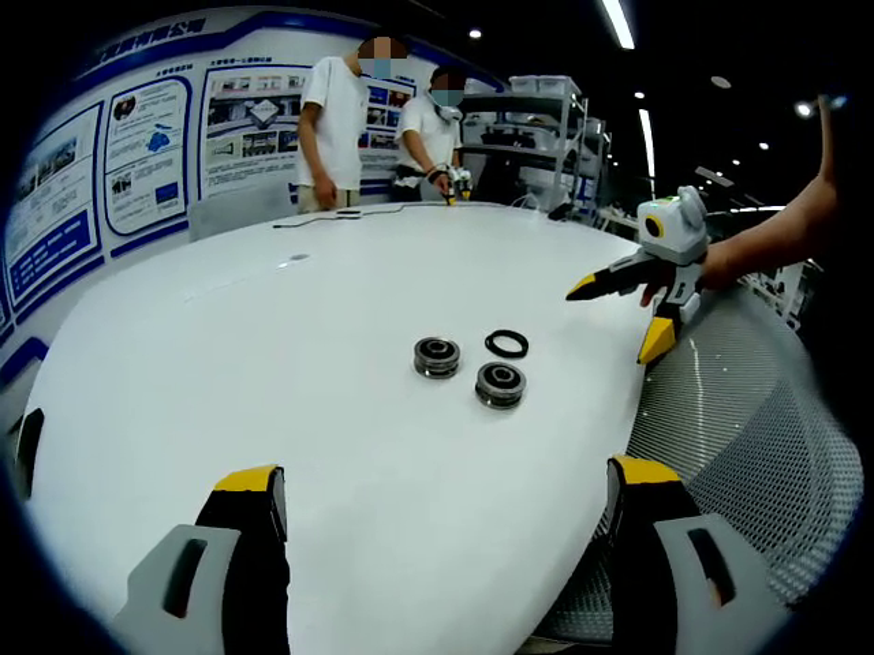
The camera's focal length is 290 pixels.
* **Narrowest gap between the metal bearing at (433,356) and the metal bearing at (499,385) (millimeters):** 23
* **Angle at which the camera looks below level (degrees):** 31
